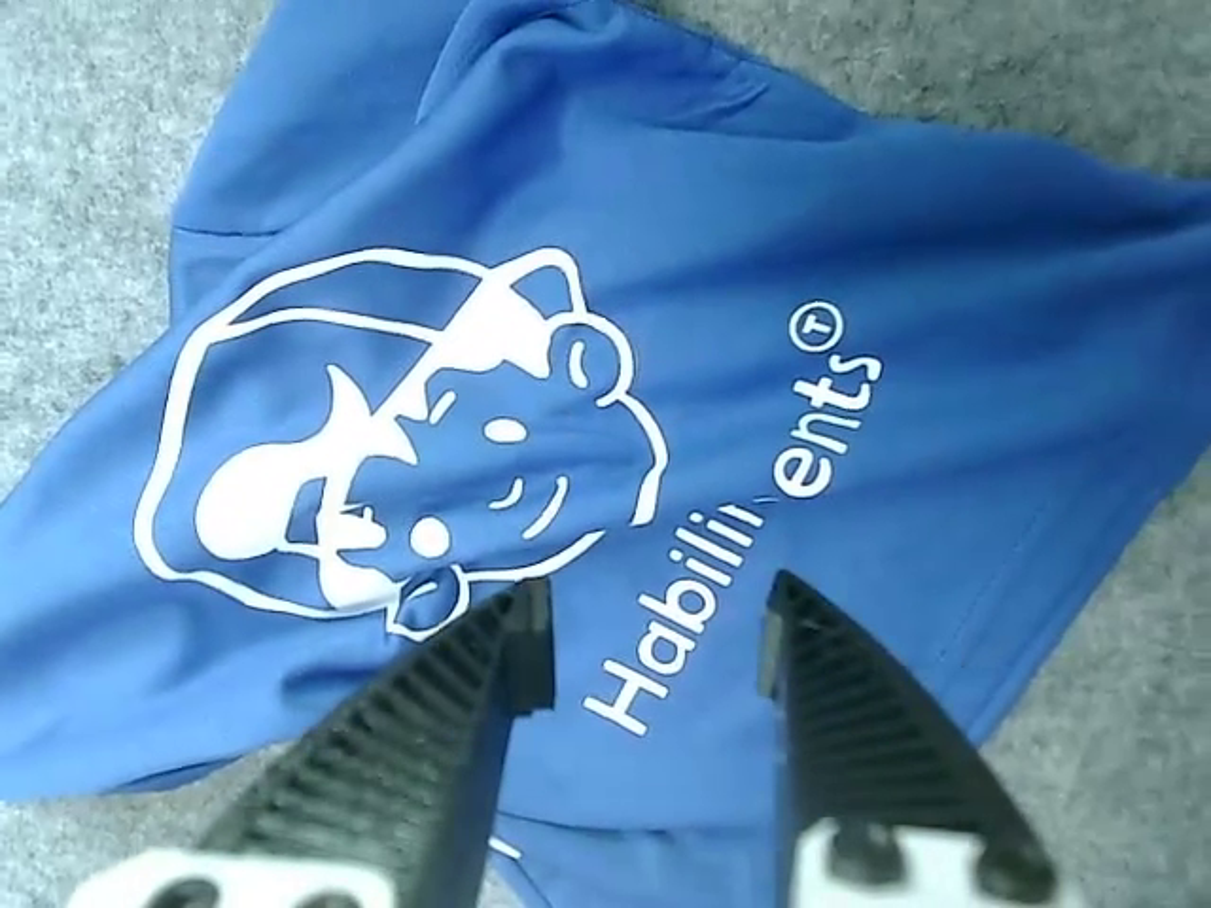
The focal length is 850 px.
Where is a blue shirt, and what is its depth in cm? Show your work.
Location: (566, 229)
Opposite edges: (130, 363), (1109, 565)
Apparent size = √((1109 − 130)² + (565 − 363)²) = 1000 px
Actual size ≈ 24.8 cm
Distance = focal length × actual size / apparent size = 850 × 24.8 / 1000 = 21.1 cm
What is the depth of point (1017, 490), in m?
0.21
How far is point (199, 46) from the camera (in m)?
0.22
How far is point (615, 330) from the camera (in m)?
0.21
